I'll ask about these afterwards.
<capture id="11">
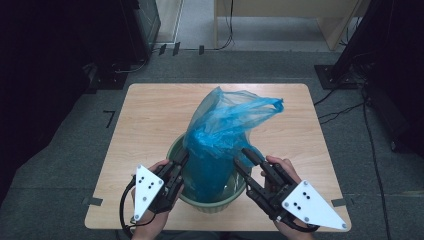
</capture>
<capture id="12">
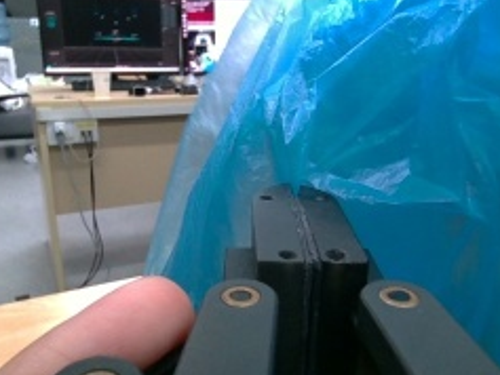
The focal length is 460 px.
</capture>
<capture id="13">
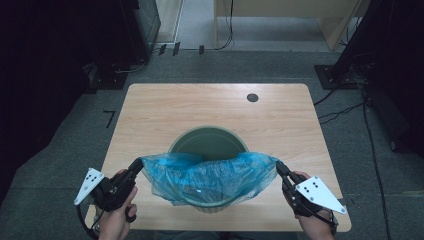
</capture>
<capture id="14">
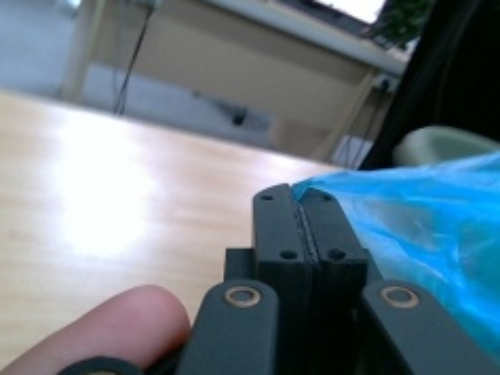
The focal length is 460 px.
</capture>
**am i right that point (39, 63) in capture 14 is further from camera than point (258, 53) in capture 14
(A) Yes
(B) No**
(A)

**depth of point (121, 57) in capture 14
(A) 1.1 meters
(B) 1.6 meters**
(B)

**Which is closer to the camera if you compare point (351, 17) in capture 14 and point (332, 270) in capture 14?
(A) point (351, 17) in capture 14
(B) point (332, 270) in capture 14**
(B)

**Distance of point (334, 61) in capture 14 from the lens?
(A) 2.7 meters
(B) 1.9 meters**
(B)

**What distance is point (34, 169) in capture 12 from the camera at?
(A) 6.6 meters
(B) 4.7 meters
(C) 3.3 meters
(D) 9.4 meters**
(C)

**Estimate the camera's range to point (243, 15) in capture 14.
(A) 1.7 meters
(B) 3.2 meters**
(A)

